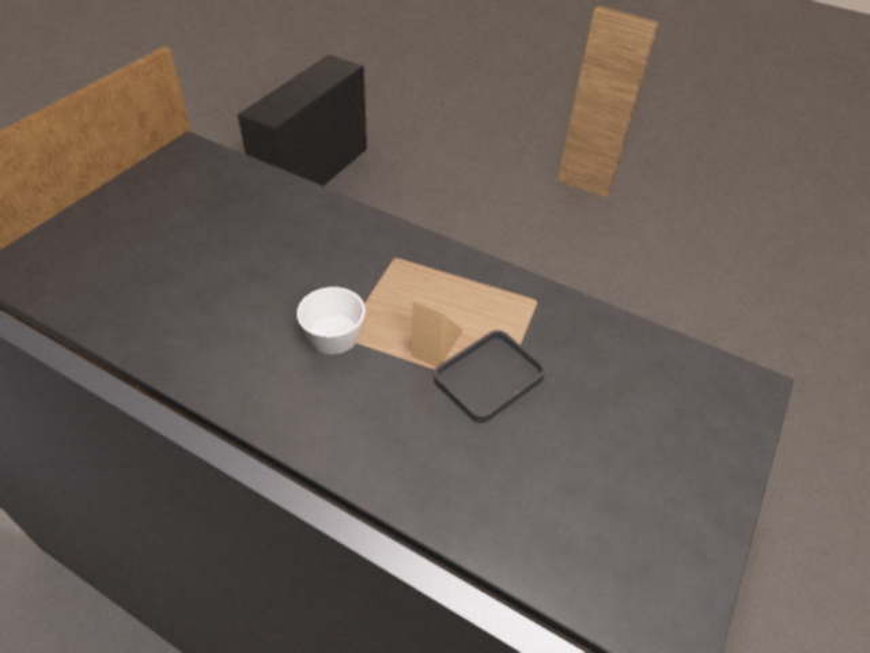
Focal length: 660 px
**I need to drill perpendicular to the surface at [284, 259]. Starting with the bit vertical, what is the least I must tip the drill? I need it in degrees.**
0

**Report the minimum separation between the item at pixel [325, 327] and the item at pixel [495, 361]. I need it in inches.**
5.8

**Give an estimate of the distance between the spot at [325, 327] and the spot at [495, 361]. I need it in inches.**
12.0

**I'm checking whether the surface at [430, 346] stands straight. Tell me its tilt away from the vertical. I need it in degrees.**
0

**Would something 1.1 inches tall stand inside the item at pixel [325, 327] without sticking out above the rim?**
yes

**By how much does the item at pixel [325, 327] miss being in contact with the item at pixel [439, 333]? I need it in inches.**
3.5

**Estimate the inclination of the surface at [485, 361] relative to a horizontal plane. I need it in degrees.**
0

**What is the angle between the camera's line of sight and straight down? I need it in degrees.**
42

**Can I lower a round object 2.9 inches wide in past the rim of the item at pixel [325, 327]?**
yes

